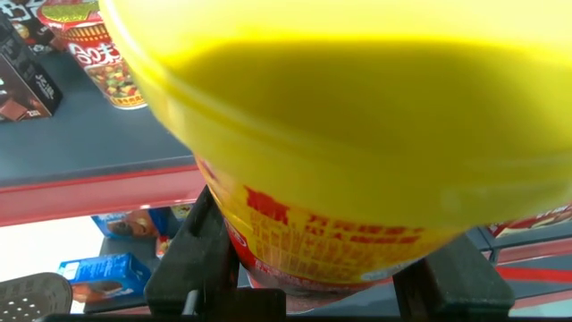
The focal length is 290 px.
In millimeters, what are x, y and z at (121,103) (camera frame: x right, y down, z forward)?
(-180, -70, 316)

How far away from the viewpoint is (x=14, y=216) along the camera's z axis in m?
0.268

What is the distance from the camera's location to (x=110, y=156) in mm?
281

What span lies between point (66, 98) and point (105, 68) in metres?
0.102

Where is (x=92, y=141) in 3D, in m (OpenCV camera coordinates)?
(-0.197, -0.026, 0.294)

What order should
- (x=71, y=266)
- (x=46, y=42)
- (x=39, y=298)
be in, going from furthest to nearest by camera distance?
1. (x=71, y=266)
2. (x=46, y=42)
3. (x=39, y=298)

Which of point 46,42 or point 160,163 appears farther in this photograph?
point 46,42

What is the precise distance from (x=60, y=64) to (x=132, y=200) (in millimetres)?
243

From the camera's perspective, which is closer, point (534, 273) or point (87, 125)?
point (87, 125)

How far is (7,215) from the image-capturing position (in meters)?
0.266

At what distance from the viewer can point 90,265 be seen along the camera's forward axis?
0.559 metres

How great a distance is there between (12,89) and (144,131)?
131 millimetres

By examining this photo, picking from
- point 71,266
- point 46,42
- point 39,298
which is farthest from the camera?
point 71,266

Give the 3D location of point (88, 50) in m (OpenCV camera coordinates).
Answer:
(-0.179, -0.105, 0.260)

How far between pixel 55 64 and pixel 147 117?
7.02 inches

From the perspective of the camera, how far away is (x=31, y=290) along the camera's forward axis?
0.805 ft

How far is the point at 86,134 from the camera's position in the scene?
0.986 ft

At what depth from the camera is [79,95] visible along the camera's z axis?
0.340 metres

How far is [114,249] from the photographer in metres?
0.640

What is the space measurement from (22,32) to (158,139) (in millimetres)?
263

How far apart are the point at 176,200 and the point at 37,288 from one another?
132mm

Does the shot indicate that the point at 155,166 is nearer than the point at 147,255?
Yes

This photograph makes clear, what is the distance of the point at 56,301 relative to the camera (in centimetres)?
24.5
